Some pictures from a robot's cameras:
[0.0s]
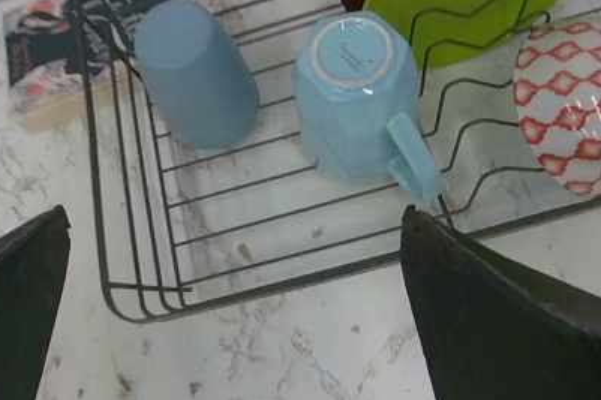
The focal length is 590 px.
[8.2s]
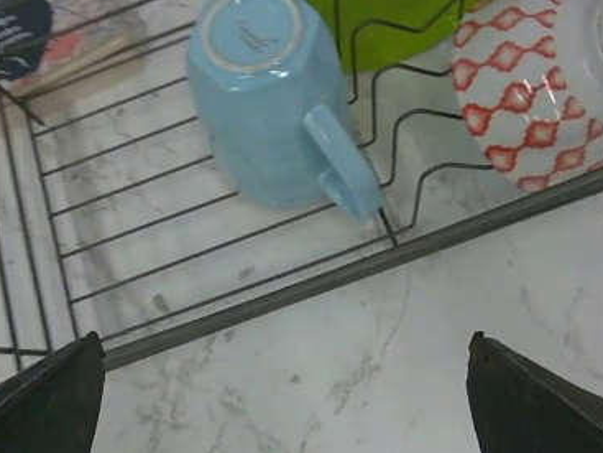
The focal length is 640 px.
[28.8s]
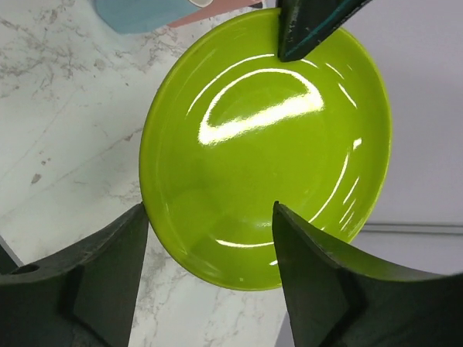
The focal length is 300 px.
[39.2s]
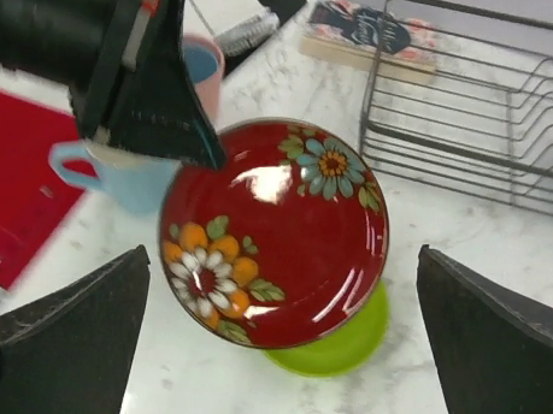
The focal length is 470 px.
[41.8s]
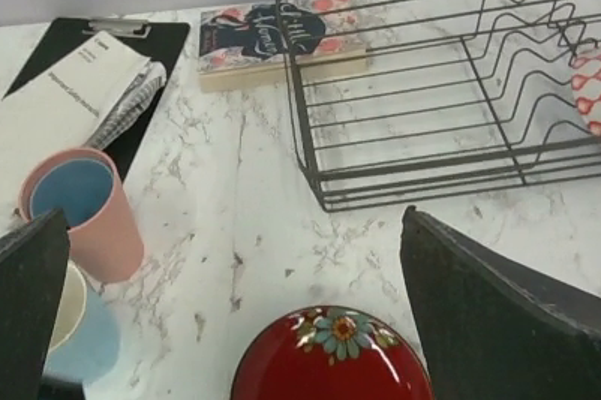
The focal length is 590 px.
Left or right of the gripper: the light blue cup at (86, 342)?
left
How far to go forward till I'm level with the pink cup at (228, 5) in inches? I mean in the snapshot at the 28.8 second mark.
11.8
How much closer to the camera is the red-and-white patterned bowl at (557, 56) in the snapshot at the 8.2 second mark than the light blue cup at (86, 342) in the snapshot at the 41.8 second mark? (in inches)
6.5
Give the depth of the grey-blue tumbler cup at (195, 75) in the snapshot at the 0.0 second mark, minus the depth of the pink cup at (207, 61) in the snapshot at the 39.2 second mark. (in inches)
-6.0
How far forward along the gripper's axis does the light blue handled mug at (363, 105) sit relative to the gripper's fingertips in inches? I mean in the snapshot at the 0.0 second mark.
5.8
